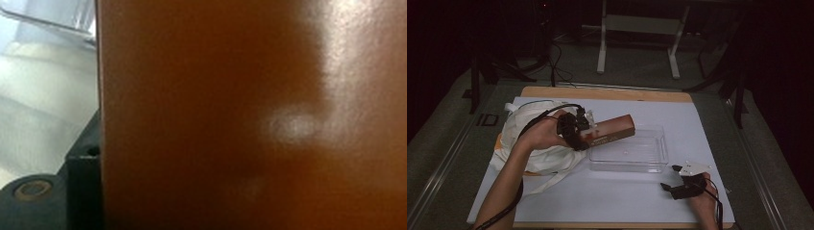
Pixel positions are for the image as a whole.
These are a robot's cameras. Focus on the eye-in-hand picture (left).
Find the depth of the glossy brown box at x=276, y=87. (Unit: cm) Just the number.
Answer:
6.6
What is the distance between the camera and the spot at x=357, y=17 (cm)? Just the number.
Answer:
6.4
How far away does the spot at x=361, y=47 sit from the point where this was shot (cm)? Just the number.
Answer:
6.4
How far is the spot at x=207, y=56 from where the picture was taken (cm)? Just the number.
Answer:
6.6
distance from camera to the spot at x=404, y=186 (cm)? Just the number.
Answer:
6.9
